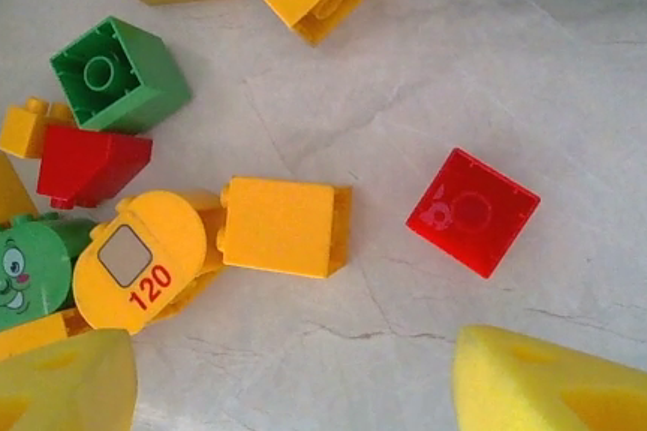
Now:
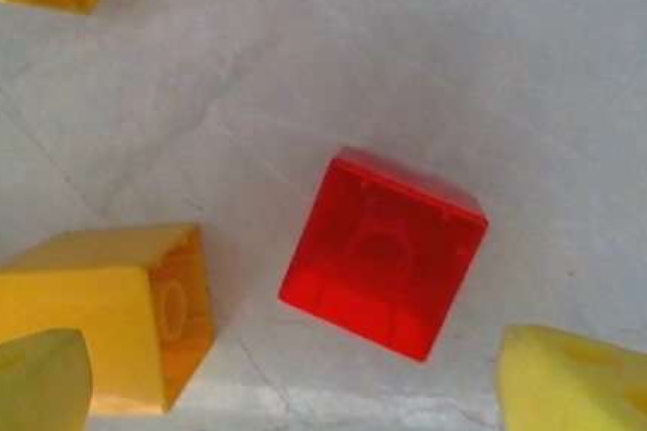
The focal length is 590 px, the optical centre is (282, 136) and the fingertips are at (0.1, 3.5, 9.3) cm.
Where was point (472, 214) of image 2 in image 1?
[531, 193]
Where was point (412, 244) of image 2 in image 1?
[492, 205]
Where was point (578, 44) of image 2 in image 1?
[614, 117]
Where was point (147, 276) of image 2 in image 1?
[333, 196]
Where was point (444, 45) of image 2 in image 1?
[529, 103]
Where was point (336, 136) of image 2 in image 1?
[452, 145]
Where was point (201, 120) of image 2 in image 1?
[369, 122]
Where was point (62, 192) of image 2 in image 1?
[268, 151]
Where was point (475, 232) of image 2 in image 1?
[531, 204]
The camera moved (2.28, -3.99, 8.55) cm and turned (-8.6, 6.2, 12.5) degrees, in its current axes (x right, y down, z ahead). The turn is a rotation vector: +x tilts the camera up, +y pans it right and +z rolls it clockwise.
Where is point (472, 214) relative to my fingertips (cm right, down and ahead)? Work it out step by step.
Same point in image 1: (531, 193)
Lens distortion: small
With the camera's turn undone = (531, 193) rotated by (8.6, -6.2, -12.5) degrees = (457, 58)
Shift in y = 58 - 214 = -156 px
Pixels from centre = 58 - 136 = -78 px
Depth = (focal length * move down - pixels from centre * move ahead) / shift = (590 * (-3.99) - (-78) * 8.55) / (-156) = (-2354.1 - (-666.9)) / (-156) = -1687.2 / (-156) = 10.8 cm
Right of the camera = (x - centre x) * depth / focal length = (472 - 282) * 10.8 / 590 = 3.5 cm
Down from the camera = (y - centre y) * depth / focal length = (214 - 136) * 10.8 / 590 = 1.4 cm
From the fingertips = (right, down, depth) - fingertips = (3.5, 1.4, 10.8) - (0.1, 3.5, 9.3) = (3.4, -2.1, 1.5) cm
Between the fingers? no
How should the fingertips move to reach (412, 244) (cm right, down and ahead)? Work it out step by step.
Same point in image 1: (492, 205)
Lens distortion: small
With the camera's turn undone = (492, 205) rotated by (8.6, -6.2, -12.5) degrees = (423, 77)
Shift in y = 77 - 244 = -167 px
Pixels from centre = 77 - 136 = -59 px
Depth = (focal length * move down - pixels from centre * move ahead) / shift = (590 * (-3.99) - (-59) * 8.55) / (-167) = (-2354.1 - (-504.45)) / (-167) = -1849.65 / (-167) = 11.1 cm
Right of the camera = (x - centre x) * depth / focal length = (412 - 282) * 11.1 / 590 = 2.4 cm
Down from the camera = (y - centre y) * depth / focal length = (244 - 136) * 11.1 / 590 = 2.0 cm
From the fingertips = (right, down, depth) - fingertips = (2.4, 2.0, 11.1) - (0.1, 3.5, 9.3) = (2.3, -1.5, 1.8) cm
Between the fingers? no
